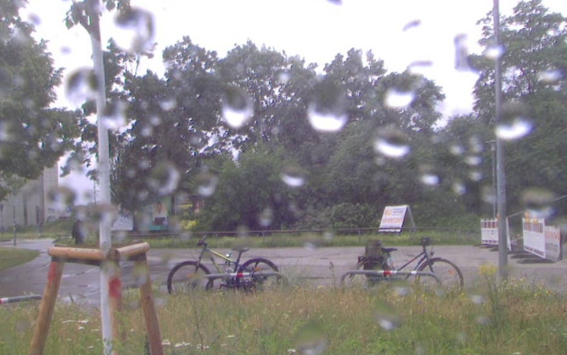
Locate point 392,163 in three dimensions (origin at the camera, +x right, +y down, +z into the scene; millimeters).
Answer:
(7570, -924, 43160)

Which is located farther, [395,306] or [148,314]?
[395,306]

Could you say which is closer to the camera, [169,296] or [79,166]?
[169,296]

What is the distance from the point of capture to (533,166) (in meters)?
38.7

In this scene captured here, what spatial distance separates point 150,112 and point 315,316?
45417 mm

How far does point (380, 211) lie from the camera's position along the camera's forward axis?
4316 centimetres

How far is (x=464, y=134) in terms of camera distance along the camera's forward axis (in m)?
44.0

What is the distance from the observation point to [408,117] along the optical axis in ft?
161

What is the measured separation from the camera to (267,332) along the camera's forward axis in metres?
6.20

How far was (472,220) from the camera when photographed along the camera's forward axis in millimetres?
38952

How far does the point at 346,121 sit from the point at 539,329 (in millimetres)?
47540

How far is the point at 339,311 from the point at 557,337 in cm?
273

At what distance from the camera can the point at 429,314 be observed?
21.9 feet

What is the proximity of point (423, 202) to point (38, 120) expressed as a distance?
25.4 m

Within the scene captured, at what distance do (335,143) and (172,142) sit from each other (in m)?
12.8

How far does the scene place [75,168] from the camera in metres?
48.0

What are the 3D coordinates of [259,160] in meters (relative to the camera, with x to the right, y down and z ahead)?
(-1.63, -1.04, 40.73)

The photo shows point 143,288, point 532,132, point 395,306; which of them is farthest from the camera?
point 532,132

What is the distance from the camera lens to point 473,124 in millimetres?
45681

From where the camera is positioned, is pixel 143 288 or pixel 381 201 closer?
pixel 143 288

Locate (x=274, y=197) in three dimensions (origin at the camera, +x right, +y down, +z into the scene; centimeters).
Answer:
(-66, 138, 4310)

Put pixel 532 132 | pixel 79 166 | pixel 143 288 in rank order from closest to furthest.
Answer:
pixel 143 288
pixel 532 132
pixel 79 166

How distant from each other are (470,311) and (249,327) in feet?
7.73
